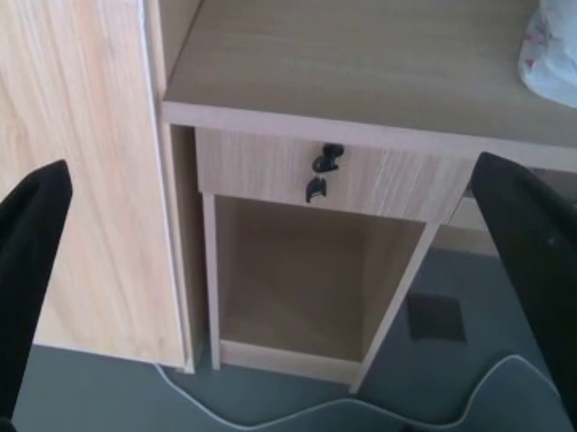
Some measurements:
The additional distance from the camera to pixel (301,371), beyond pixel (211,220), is 36.3cm.
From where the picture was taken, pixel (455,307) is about 117.4cm away.
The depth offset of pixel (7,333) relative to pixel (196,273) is -71.4cm.
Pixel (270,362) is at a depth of 101.6cm.
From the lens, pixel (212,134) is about 53.7cm away.
